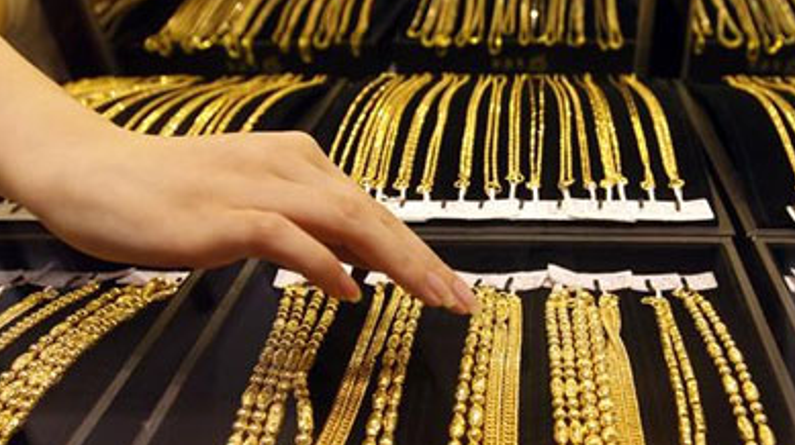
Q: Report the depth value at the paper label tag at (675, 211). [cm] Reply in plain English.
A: Approximately 38.9cm.
